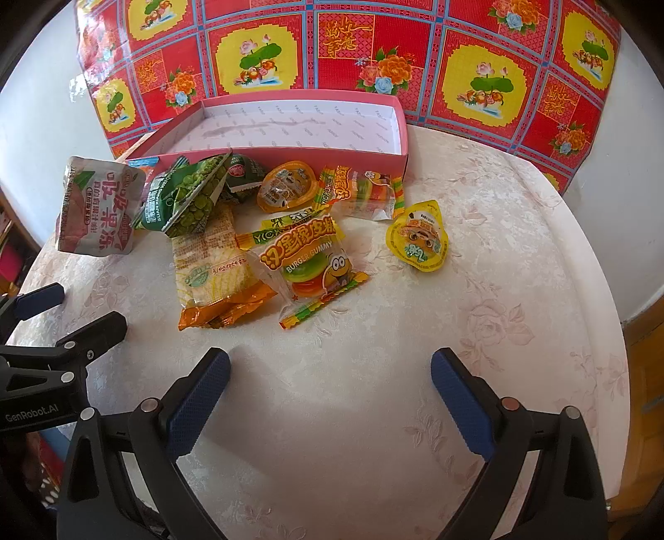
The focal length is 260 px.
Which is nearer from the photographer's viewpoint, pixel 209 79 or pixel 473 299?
pixel 473 299

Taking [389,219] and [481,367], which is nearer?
[481,367]

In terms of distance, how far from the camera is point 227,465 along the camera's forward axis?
8.5 centimetres

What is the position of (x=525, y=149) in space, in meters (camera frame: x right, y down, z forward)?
(0.286, -0.192, 0.262)

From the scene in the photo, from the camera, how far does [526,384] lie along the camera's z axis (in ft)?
0.337

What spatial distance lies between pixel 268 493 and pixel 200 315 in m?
0.088

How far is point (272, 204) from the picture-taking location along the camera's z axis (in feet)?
0.550

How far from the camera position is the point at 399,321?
5.01 inches

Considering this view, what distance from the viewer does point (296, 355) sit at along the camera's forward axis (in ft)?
0.383

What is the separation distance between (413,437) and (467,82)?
36.0 centimetres

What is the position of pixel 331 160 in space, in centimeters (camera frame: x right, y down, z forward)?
(-0.1, -8.5, 17.1)

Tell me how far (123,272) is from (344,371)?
16.8 cm

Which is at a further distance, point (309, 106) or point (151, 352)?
point (309, 106)

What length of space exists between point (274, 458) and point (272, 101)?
14.76 inches

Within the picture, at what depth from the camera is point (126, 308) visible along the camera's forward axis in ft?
0.414

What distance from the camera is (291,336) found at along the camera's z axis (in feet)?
0.400

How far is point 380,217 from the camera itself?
161 millimetres
